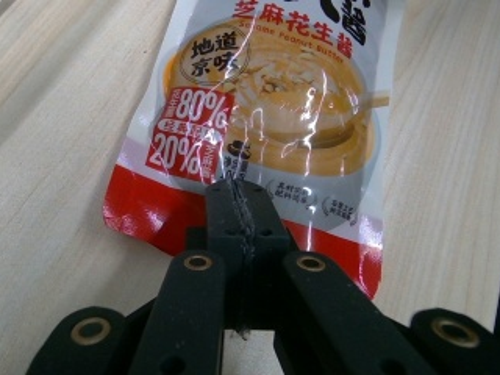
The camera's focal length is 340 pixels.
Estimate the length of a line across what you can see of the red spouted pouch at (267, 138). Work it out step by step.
Physical size ~ 9.2 cm
Edges: (131, 127), (383, 148)
Size in the image = sqrt((383 - 131)**2 + (148 - 127)**2) = 253 px
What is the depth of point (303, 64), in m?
0.12
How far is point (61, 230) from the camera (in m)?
0.10
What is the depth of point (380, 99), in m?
0.13
